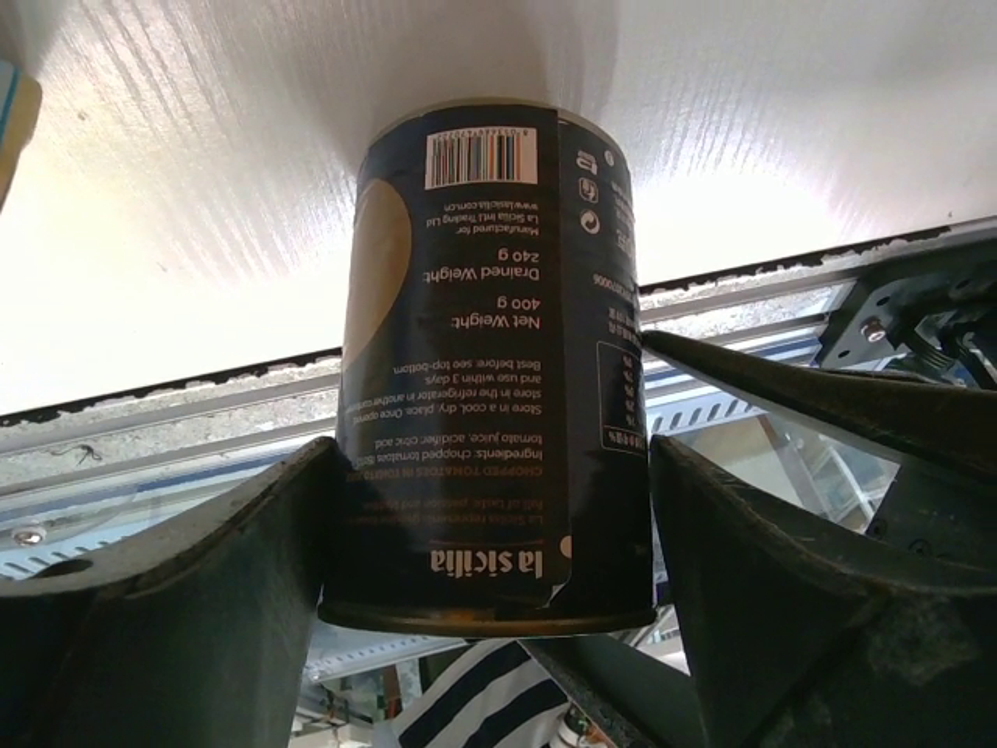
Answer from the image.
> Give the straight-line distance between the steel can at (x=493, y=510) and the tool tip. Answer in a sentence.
It measures 43 millimeters.
